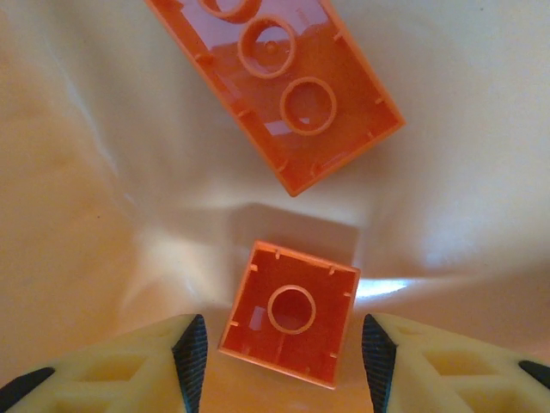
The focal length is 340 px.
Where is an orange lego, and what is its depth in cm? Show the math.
Pixel: (285, 66)
Edges: (222, 102), (337, 16)
Span in pixels = sqrt((337 - 222)**2 + (102 - 16)**2) = 144 px
Actual span ~ 3.1 cm
Depth = focal length * actual span / span in pixels = 340 * 3.1 / 144 = 7.3 cm
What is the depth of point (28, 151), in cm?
8.8
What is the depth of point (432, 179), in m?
0.090
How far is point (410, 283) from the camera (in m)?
0.103
